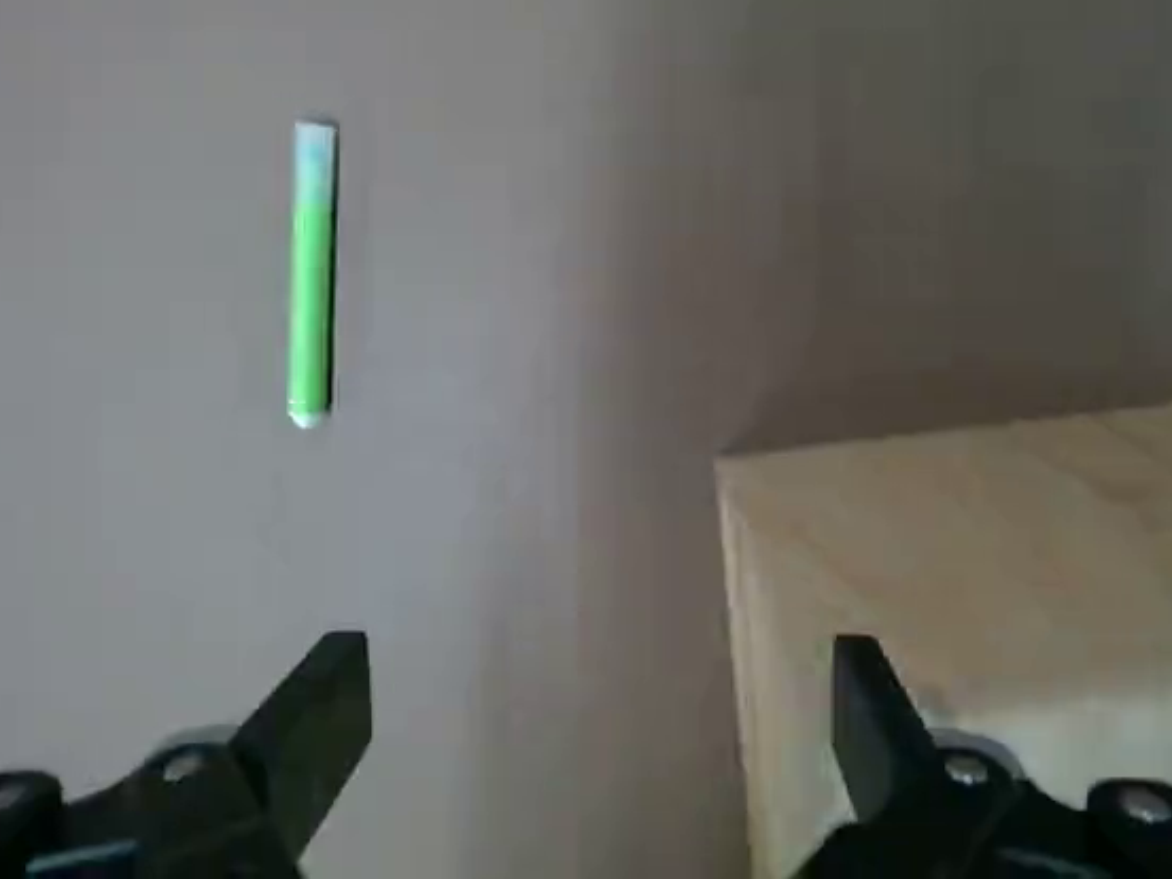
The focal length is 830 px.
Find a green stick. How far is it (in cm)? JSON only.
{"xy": [317, 141], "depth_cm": 35.3}
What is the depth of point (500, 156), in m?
0.358
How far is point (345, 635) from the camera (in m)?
0.136
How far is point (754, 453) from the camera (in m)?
0.390
